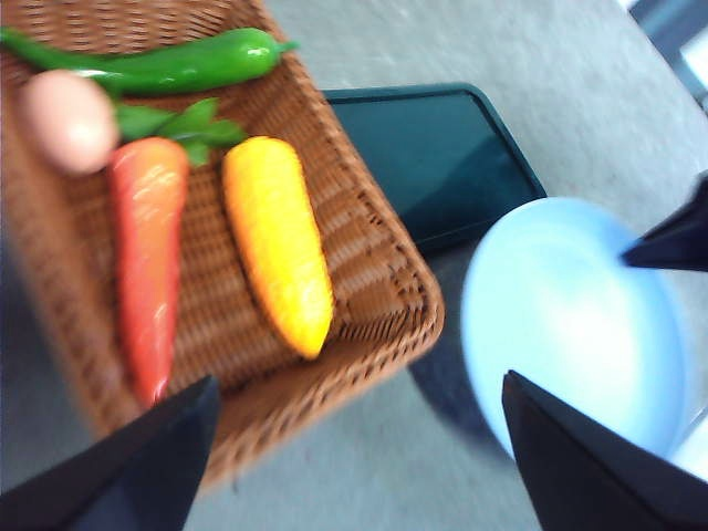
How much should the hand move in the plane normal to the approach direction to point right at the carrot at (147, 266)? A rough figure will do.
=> Left by 11 cm / down by 2 cm.
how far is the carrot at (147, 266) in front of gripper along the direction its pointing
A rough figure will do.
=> Approximately 14 cm.
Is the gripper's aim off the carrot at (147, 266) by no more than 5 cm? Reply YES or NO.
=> NO.
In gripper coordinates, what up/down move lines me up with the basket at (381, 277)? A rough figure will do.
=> Down by 5 cm.
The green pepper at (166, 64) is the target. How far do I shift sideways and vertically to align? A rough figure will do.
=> Left by 13 cm / up by 8 cm.
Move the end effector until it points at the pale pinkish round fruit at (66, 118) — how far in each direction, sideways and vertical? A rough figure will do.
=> Left by 16 cm / up by 5 cm.
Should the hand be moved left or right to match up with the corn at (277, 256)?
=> Left.
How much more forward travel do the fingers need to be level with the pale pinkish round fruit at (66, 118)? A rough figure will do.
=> Approximately 17 cm.
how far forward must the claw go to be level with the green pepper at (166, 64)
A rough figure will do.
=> Approximately 24 cm.
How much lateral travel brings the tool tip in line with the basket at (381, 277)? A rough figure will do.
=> Right by 1 cm.
